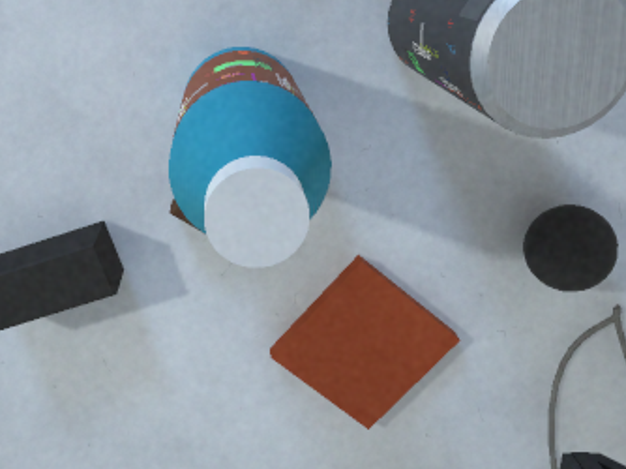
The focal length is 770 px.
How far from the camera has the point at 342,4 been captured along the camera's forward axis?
0.361m

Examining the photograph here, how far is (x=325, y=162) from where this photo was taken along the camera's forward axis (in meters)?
0.261

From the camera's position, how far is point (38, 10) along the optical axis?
0.345 metres

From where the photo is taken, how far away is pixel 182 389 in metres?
0.423

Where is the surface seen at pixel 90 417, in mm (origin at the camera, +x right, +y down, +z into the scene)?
(-124, 102, 423)

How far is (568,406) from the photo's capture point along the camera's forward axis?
0.454 m

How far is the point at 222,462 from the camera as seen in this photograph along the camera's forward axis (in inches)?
17.43

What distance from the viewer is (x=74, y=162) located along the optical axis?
37.2 cm

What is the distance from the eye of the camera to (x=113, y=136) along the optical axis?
0.370 metres

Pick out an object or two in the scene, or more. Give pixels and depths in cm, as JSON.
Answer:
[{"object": "ball", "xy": [570, 248], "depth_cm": 37.4}, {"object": "block", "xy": [49, 276], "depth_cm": 35.7}, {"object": "tile", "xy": [364, 344], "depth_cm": 41.4}, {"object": "bottle", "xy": [248, 139], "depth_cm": 23.6}, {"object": "can", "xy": [520, 40], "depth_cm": 24.1}]
